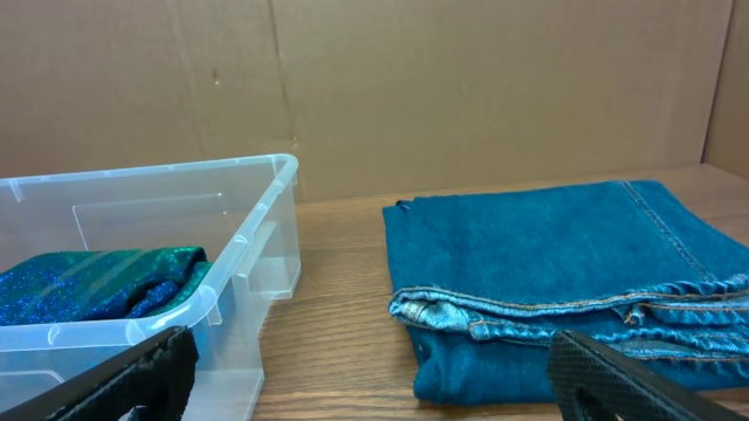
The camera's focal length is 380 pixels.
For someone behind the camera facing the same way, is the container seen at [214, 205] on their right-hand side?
no

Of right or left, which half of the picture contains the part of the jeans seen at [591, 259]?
right

